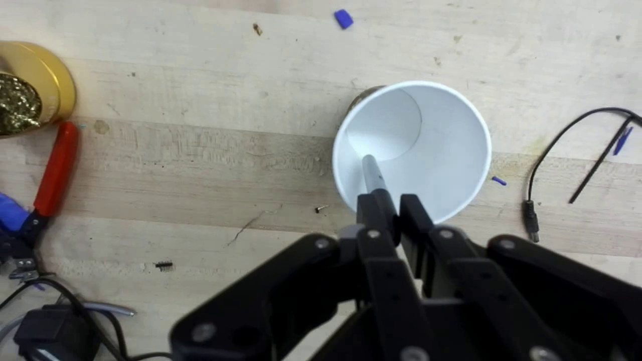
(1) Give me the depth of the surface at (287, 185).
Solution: Close to 0.326 metres.
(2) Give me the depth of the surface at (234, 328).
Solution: Close to 0.085 metres.
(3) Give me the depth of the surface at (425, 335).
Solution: Close to 0.074 metres.
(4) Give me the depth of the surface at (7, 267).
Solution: Close to 0.348 metres.
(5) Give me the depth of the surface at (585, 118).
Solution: Close to 0.310 metres.
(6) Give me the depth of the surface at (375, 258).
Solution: Close to 0.108 metres.
